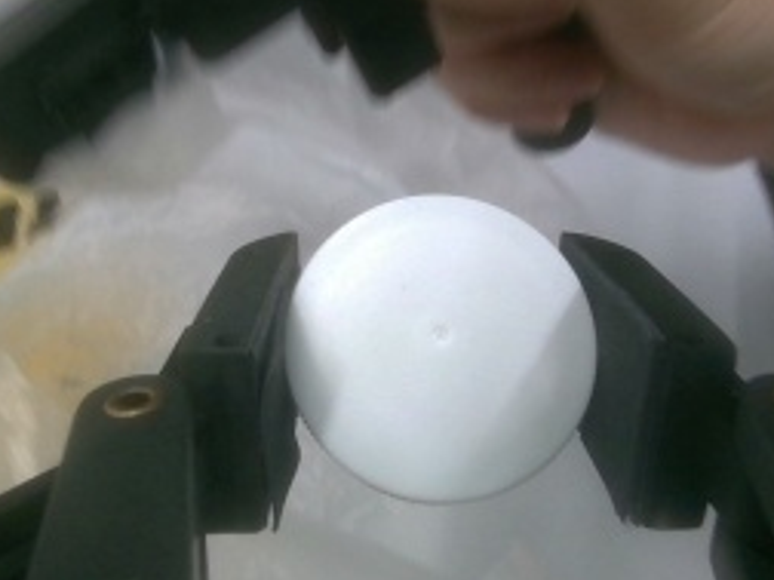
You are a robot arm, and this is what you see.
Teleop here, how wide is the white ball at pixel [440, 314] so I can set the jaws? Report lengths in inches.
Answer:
1.4 inches
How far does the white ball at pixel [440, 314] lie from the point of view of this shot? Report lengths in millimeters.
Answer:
75 millimeters
